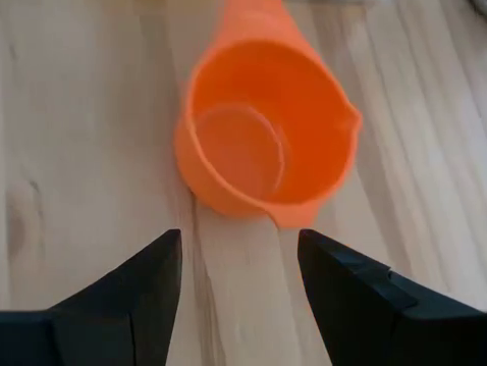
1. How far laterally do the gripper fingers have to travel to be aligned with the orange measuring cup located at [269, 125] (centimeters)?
Looks like 2.5 centimeters right.
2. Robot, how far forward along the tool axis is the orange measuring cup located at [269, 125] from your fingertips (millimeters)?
Around 114 millimeters to go.
